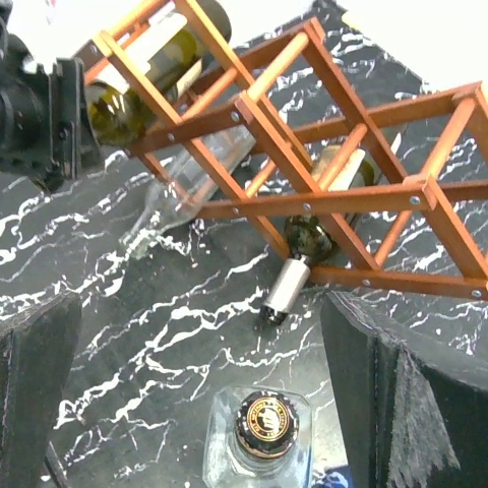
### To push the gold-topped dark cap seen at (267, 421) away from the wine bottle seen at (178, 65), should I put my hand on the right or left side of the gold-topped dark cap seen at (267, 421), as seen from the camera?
left

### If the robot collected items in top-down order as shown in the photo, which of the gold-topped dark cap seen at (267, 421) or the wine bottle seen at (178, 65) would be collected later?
the gold-topped dark cap

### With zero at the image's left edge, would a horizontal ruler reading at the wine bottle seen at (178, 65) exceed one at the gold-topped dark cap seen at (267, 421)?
no

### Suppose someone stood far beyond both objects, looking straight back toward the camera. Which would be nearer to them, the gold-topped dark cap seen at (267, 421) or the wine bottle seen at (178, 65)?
the wine bottle

